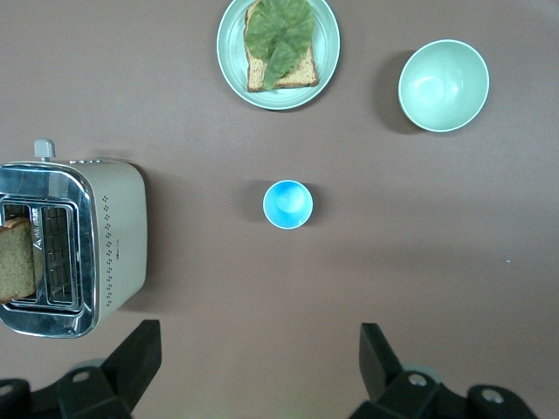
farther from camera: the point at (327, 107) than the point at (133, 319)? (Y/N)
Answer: N
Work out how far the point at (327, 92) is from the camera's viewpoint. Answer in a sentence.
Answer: Its depth is about 575 mm.
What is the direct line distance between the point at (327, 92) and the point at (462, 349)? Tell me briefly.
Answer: Close to 542 mm.
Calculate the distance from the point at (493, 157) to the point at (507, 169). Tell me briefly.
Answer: Approximately 34 mm.
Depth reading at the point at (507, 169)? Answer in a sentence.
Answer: Its depth is about 580 mm.
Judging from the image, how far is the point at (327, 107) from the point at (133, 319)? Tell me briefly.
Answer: Around 549 mm, point to point.
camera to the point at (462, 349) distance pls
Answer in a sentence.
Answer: Its depth is about 642 mm.
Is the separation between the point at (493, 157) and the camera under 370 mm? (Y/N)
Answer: N
